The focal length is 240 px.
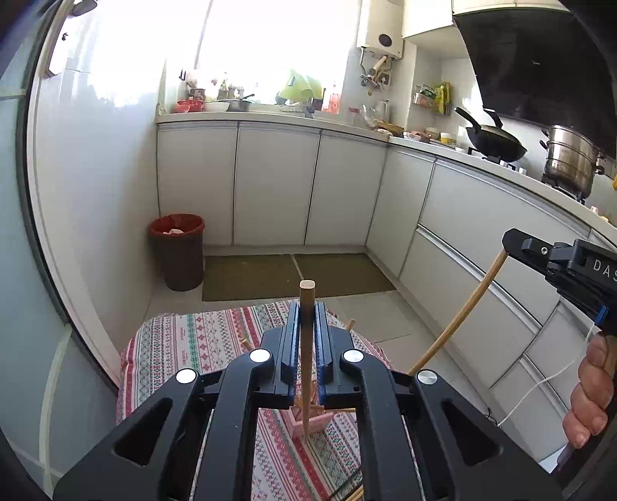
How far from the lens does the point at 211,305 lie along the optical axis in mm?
962

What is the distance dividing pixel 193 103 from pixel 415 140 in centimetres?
125.6

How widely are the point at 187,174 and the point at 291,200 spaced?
55.1 cm

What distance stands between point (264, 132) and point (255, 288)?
29.31 inches

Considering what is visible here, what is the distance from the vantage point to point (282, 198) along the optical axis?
1201mm

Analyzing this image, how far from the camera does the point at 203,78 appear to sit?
1.175m

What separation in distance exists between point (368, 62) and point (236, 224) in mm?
1522

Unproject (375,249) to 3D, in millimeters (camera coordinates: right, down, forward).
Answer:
(401, -17, 1394)

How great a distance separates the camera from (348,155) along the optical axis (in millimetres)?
1173

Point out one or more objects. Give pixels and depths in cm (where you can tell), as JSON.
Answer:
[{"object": "pink holder", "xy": [314, 422]}, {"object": "patterned tablecloth", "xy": [215, 342], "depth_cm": 49.5}]

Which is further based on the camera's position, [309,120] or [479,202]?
[309,120]

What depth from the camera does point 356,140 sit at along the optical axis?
113.9 centimetres

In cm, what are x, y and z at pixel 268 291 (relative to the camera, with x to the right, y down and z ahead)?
(-18.8, 18.8, 111.0)

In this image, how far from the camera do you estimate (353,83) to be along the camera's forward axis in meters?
1.433

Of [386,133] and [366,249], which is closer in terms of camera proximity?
[386,133]

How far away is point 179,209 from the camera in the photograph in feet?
3.512

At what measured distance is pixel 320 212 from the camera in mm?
1302

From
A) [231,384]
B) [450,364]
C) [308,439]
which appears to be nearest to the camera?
[231,384]
